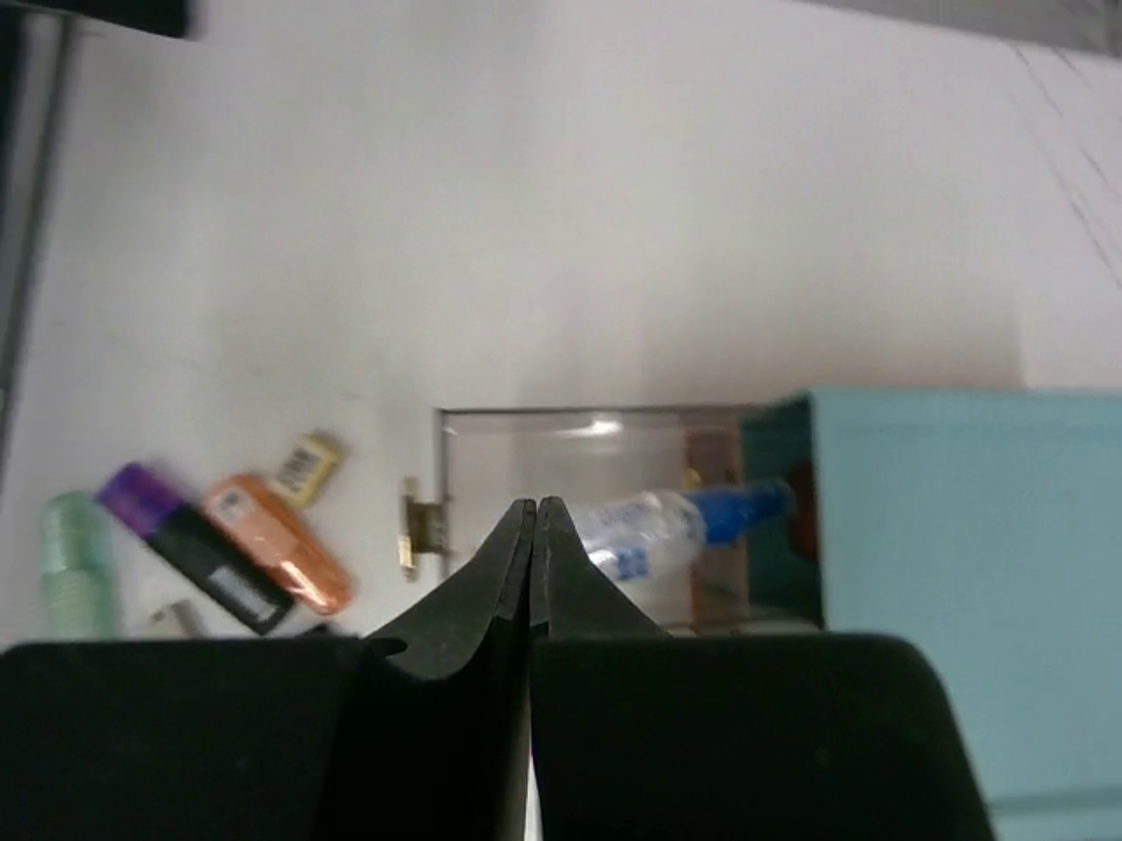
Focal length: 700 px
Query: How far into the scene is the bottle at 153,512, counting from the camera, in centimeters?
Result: Somewhere near 32.4 cm.
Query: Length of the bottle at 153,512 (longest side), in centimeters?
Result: Somewhere around 10.3 cm.
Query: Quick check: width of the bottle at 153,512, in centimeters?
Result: Looks like 2.6 cm.
